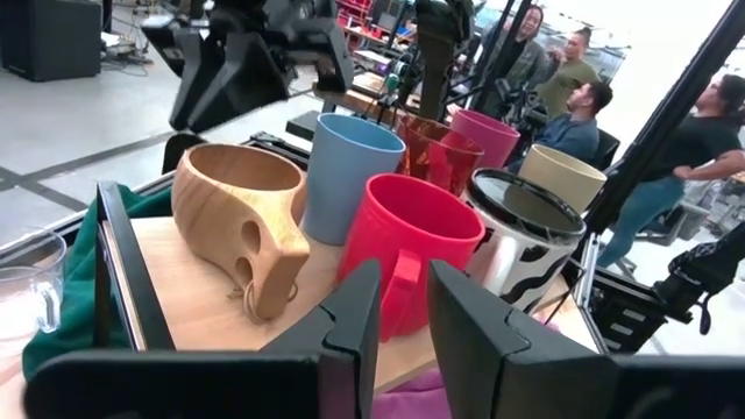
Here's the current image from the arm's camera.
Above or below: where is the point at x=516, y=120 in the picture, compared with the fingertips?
The point at x=516, y=120 appears above the fingertips in the picture.
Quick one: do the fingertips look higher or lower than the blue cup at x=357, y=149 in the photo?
The fingertips are lower in the photo.
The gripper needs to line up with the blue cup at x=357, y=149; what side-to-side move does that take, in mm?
For the blue cup at x=357, y=149: 24 millimetres left.
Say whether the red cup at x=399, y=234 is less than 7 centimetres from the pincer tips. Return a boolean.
False
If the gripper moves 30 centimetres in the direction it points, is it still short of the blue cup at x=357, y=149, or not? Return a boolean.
False
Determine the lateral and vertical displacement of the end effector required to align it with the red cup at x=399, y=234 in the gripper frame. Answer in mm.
Move the gripper 4 millimetres right and 31 millimetres down.
